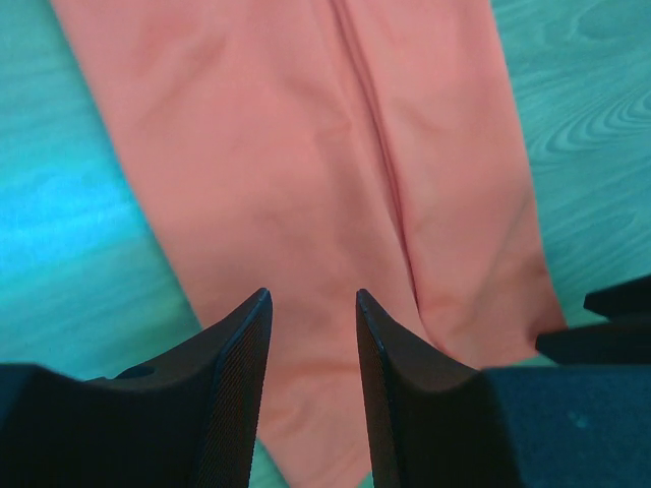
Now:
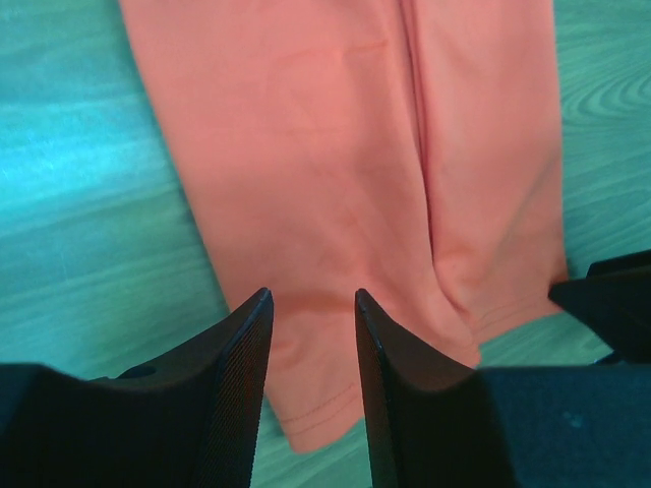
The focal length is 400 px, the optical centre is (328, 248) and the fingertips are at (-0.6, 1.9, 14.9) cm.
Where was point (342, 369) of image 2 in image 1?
[343, 431]
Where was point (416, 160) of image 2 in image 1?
[390, 225]
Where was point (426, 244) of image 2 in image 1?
[411, 301]
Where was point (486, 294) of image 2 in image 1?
[475, 337]
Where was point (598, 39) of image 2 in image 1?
[557, 82]
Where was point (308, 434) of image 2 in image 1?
out of view
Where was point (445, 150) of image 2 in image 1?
[418, 210]
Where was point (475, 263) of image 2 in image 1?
[460, 310]
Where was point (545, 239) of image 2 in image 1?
[530, 276]
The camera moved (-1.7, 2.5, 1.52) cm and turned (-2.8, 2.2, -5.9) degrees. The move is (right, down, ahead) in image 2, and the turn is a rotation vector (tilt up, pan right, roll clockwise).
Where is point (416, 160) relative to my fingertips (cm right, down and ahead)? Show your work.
Same point in image 1: (390, 225)
Lens distortion: small
Corrected for the turn = (390, 225) rotated by (2.8, -2.2, 5.9) degrees = (378, 211)
Shift in y = 211 - 160 = 51 px
Pixels from centre = 211 - 248 = -37 px
Depth = (focal length · move down - pixels from centre · move ahead) / shift = (400 · 2.5 - (-37) · 1.52) / 51 = (1000 - (-56.24)) / 51 = 1056.24 / 51 = 20.7 cm
Right of the camera = (x - centre x) · depth / focal length = (416 - 328) · 20.7 / 400 = 4.6 cm
Down from the camera = (y - centre y) · depth / focal length = (160 - 248) · 20.7 / 400 = -4.6 cm
Offset = (right, down, depth) - fingertips = (4.6, -4.6, 20.7) - (-0.6, 1.9, 14.9) = (5.2, -6.5, 5.8) cm
Is that point where the fingertips would close? no
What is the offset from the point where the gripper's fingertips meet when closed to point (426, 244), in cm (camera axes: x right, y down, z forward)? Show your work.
Same point in image 1: (411, 301)
Lens distortion: small
Corrected for the turn = (411, 301) rotated by (2.8, -2.2, 5.9) degrees = (390, 288)
Shift in y = 288 - 244 = 44 px
Pixels from centre = 288 - 248 = 40 px
Depth = (focal length · move down - pixels from centre · move ahead) / shift = (400 · 2.5 - 40 · 1.52) / 44 = (1000 - 60.8) / 44 = 939.2 / 44 = 21.3 cm
Right of the camera = (x - centre x) · depth / focal length = (426 - 328) · 21.3 / 400 = 5.2 cm
Down from the camera = (y - centre y) · depth / focal length = (244 - 248) · 21.3 / 400 = -0.2 cm
Offset = (right, down, depth) - fingertips = (5.2, -0.2, 21.3) - (-0.6, 1.9, 14.9) = (5.8, -2.1, 6.4) cm
Is that point where the fingertips would close? no
